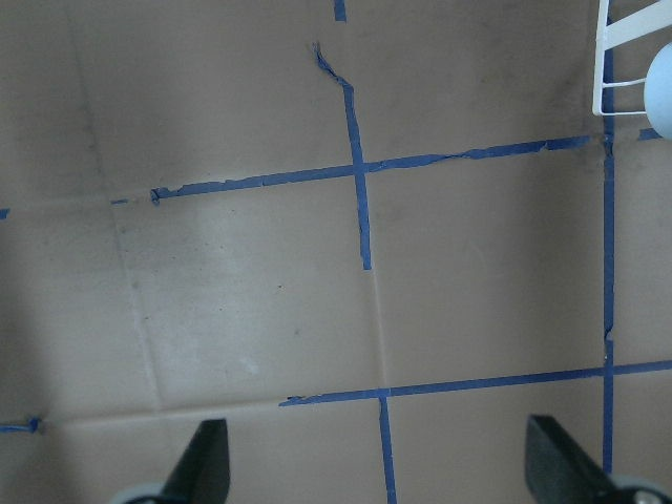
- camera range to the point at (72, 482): 0.56 meters
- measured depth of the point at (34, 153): 0.48 meters
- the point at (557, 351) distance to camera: 0.51 meters
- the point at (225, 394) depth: 0.53 meters
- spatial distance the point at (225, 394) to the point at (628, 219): 0.45 meters
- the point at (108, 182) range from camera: 0.48 meters
